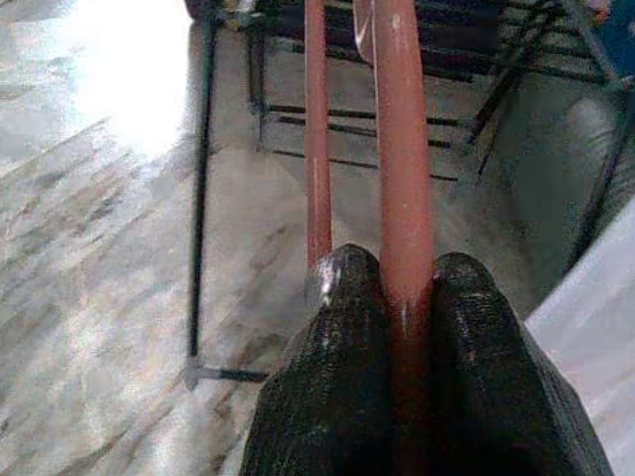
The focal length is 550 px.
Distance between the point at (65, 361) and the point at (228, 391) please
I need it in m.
0.250

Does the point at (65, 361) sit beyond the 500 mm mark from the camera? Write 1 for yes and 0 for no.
1

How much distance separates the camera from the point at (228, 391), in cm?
82.2

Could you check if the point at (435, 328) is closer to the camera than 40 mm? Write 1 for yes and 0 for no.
0

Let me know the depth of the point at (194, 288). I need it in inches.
29.7

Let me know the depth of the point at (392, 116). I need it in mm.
91

